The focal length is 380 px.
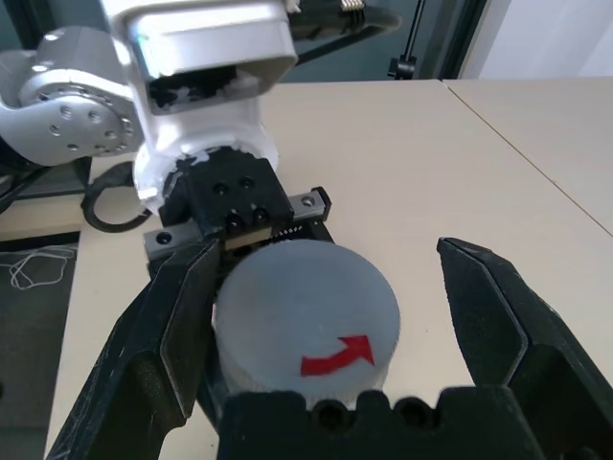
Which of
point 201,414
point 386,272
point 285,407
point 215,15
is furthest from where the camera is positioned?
point 386,272

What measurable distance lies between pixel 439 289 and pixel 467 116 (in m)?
0.42

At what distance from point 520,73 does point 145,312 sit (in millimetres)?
1715

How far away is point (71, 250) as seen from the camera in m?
1.09

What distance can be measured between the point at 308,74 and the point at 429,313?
1293mm

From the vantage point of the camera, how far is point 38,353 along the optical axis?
0.89 metres

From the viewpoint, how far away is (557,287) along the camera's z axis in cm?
39.2

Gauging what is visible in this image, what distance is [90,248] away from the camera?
1.229 ft

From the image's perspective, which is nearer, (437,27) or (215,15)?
(215,15)

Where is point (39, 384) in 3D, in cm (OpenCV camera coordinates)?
(-58.7, 34.8, 84.5)

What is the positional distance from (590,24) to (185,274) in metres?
1.70

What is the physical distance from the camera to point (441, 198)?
1.590 feet

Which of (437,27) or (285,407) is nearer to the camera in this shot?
(285,407)

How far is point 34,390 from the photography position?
2.745 feet

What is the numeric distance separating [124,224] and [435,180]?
39.1 cm

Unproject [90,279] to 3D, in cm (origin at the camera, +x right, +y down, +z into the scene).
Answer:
(-19.4, 4.5, 34.8)

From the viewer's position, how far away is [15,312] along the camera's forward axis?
37.05 inches

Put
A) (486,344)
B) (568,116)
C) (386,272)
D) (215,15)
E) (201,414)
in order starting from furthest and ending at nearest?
(568,116) → (386,272) → (201,414) → (215,15) → (486,344)

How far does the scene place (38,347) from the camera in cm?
89.5

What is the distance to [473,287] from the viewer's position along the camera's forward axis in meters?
0.10

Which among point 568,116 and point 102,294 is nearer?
point 102,294

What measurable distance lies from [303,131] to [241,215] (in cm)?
44.8

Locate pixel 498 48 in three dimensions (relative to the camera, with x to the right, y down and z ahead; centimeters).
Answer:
(74.0, -68.0, 140.2)
